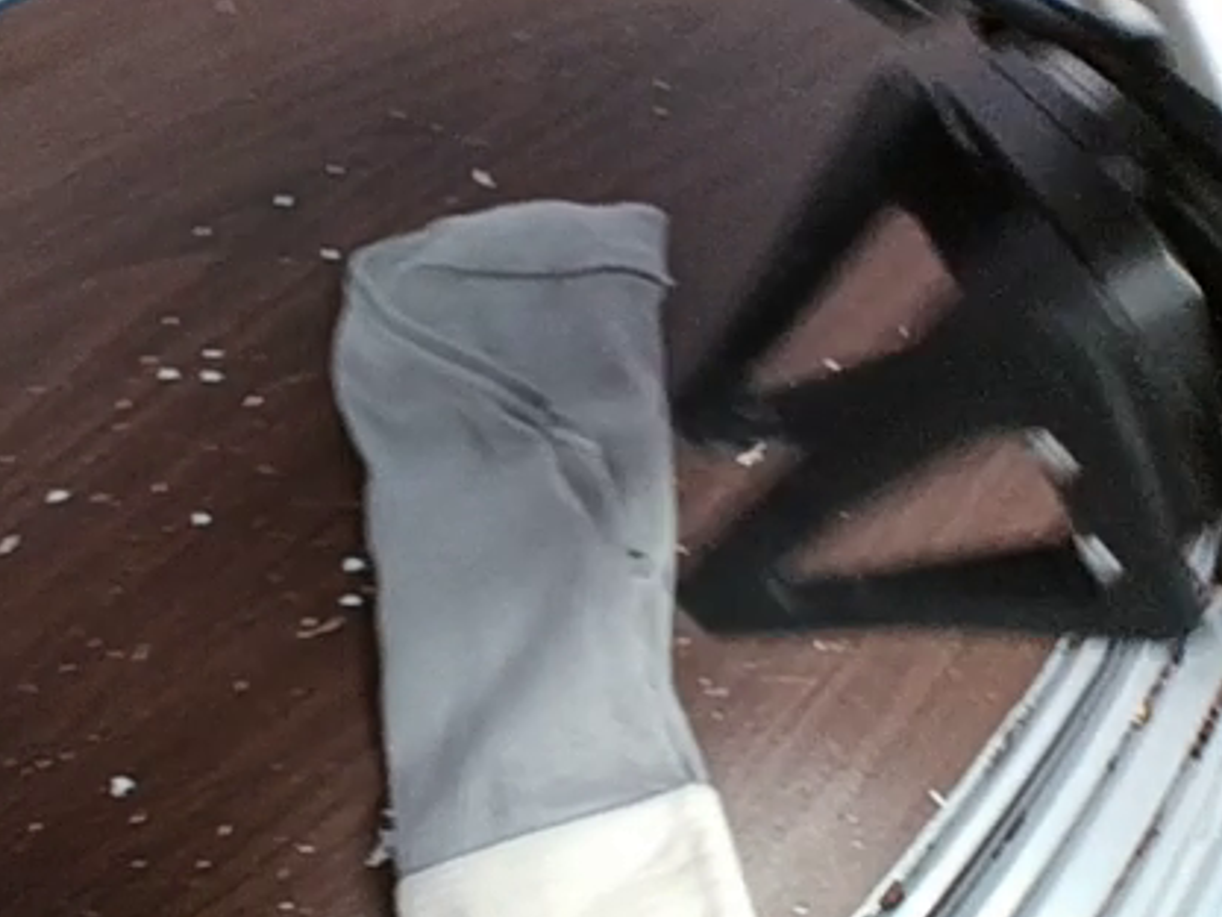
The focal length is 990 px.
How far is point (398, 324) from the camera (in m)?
0.27
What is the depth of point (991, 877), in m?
0.27
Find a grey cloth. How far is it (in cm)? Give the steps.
Position in the image: (497, 371)
Endpoints: (370, 546), (675, 524)
Apparent size = √((675 − 370)² + (546 − 524)²) = 306 px
Real size ≈ 8.3 cm
Depth = focal length × real size / apparent size = 990 × 8.3 / 306 = 26.9 cm
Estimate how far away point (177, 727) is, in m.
0.23
